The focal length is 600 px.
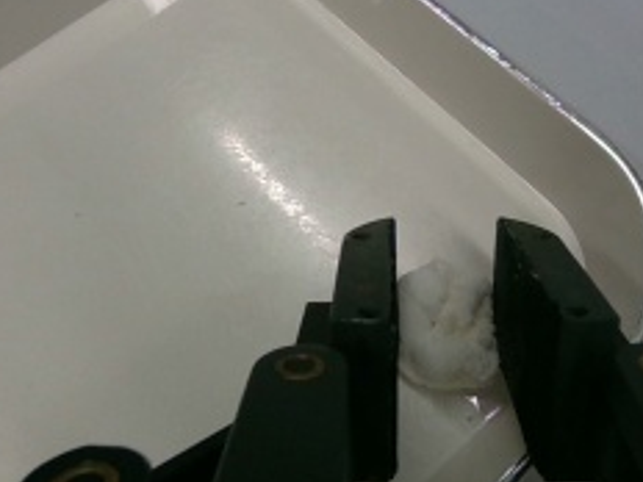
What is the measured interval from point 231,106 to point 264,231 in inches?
1.28

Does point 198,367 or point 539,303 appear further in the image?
point 198,367

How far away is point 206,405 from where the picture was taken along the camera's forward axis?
4.39 inches

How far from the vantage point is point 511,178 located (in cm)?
11.8

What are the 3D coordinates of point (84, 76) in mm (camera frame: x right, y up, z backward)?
(-55, 39, -148)

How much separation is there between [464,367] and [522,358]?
1.2 cm

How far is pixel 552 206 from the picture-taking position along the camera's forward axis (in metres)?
0.113

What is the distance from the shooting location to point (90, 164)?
0.450ft

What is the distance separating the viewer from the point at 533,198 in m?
0.116

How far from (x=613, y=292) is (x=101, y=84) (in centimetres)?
12.0

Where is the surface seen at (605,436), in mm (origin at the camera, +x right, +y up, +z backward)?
(33, -23, -67)

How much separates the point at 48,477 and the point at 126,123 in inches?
3.77

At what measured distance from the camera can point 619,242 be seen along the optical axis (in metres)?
0.099

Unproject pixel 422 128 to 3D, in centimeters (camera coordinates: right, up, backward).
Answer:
(2.2, 2.4, -12.7)

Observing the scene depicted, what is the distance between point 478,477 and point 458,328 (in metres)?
0.023

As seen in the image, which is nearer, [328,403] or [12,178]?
[328,403]

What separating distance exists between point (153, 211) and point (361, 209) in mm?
43

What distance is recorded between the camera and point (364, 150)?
0.127m

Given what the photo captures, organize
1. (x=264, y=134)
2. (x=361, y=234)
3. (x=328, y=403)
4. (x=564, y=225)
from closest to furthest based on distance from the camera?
(x=328, y=403) < (x=361, y=234) < (x=564, y=225) < (x=264, y=134)

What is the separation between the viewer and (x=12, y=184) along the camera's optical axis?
0.454 feet

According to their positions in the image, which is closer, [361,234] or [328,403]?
[328,403]

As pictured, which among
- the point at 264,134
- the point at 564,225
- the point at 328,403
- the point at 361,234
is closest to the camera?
the point at 328,403

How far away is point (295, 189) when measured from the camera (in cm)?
12.6
